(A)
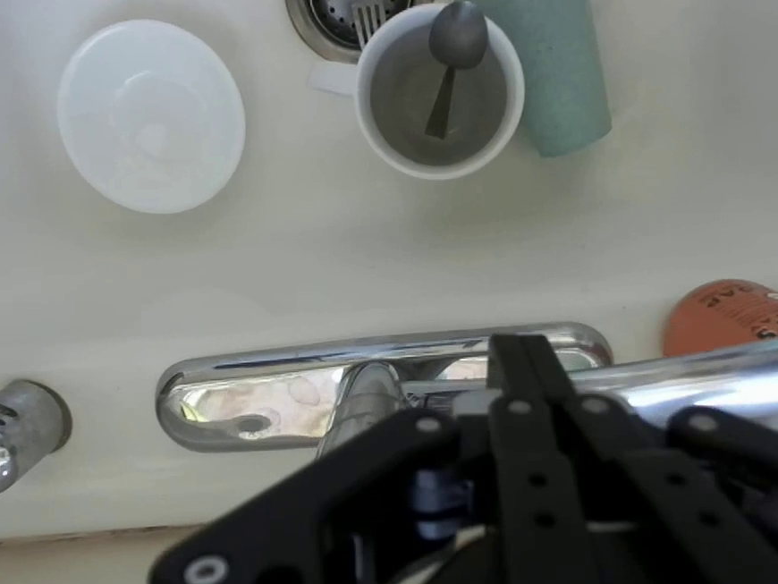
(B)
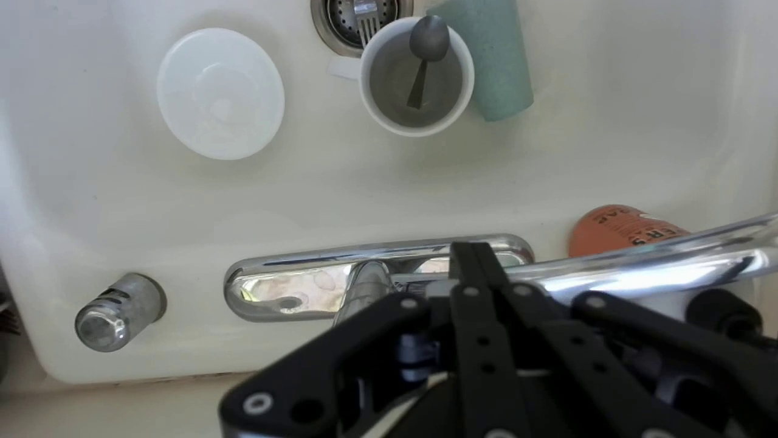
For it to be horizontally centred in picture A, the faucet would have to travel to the left.
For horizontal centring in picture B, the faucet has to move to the left.
